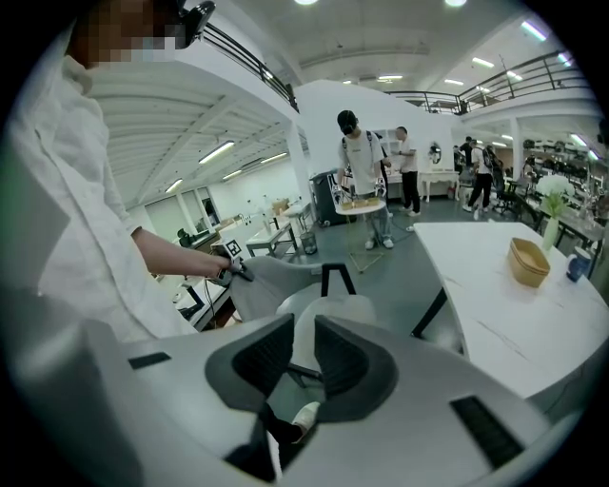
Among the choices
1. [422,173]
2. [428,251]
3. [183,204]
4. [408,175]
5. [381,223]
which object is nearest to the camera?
[428,251]

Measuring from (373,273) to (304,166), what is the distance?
272.0 cm

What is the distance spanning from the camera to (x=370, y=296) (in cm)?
116.5

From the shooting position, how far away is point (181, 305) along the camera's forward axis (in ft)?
2.785

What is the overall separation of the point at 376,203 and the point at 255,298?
127.6 centimetres

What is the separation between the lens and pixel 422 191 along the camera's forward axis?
9.832ft

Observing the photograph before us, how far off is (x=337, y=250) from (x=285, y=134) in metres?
2.817

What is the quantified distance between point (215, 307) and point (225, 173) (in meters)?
5.170

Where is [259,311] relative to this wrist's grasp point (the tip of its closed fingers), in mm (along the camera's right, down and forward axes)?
(-186, 218, 429)

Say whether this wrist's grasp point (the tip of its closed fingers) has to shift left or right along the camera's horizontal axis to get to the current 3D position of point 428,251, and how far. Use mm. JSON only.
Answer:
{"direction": "right", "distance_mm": 410}

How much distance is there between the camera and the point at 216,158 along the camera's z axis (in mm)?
3640

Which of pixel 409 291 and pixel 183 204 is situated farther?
pixel 183 204

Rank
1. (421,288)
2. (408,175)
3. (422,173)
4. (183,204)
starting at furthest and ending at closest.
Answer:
(183,204), (422,173), (408,175), (421,288)

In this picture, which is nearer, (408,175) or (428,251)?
(428,251)

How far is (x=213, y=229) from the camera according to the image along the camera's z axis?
480.3 centimetres

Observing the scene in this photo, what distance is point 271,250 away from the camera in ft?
5.690

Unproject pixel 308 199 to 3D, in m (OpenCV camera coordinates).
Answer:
(0.044, -1.075, 3.303)

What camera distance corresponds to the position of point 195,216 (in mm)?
4539

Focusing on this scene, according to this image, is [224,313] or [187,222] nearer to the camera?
[224,313]

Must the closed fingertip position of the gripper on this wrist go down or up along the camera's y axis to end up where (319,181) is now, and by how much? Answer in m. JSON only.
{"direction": "up", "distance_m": 1.264}

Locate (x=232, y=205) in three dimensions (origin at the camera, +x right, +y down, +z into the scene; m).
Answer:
(-2.857, -1.495, 5.073)

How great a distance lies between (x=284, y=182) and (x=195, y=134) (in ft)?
11.122

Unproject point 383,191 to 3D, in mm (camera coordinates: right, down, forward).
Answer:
(770, -538, 1310)

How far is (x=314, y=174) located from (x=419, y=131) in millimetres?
2999

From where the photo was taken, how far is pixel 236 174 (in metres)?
4.627

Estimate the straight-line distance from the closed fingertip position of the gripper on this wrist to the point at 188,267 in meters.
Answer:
0.445

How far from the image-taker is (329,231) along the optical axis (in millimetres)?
2683
